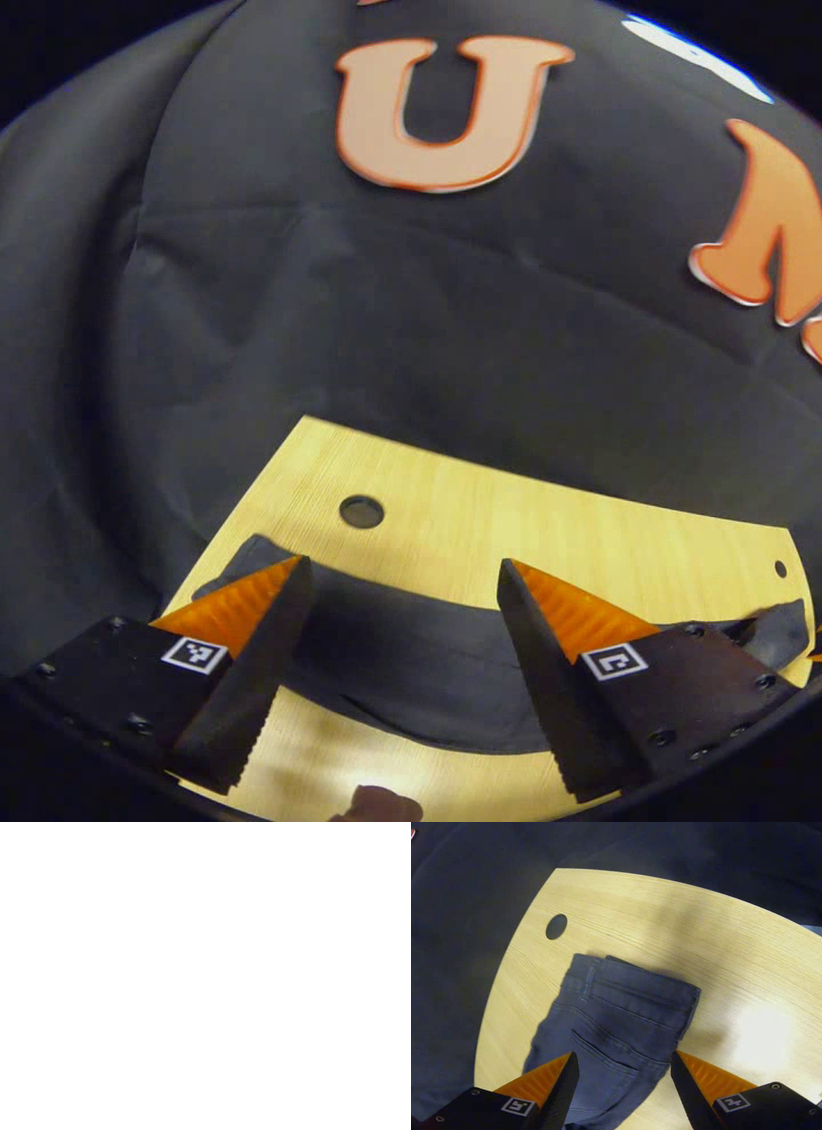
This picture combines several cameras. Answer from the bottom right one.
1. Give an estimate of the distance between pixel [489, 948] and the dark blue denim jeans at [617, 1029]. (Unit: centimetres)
35.3
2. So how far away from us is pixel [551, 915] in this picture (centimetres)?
35.6
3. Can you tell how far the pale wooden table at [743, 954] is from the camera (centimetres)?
19.0
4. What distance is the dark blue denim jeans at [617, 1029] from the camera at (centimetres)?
23.4
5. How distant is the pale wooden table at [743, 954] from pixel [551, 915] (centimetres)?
34.1
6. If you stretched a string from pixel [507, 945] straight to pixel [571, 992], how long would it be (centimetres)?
25.9
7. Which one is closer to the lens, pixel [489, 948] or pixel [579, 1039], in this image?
pixel [579, 1039]
